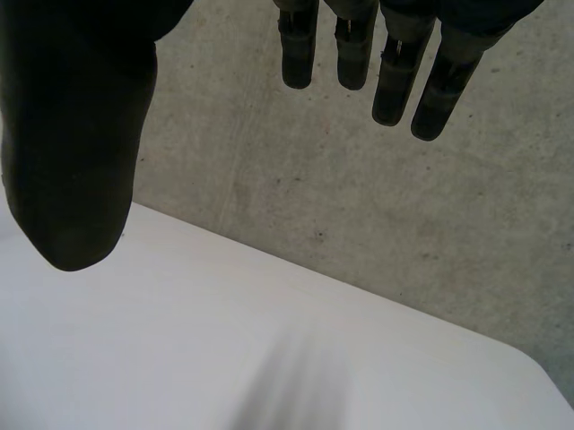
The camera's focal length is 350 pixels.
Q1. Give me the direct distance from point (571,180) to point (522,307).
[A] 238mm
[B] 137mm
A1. [A]

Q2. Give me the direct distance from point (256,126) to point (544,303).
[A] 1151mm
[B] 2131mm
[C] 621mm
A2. [C]

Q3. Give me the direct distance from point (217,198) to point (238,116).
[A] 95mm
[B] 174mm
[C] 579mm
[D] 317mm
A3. [B]

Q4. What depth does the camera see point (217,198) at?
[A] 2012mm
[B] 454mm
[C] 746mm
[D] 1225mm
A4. [C]

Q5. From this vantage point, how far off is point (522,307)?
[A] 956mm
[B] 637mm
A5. [B]

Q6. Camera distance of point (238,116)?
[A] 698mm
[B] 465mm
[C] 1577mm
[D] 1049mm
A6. [A]

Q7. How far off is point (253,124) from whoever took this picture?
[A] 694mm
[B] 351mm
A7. [A]

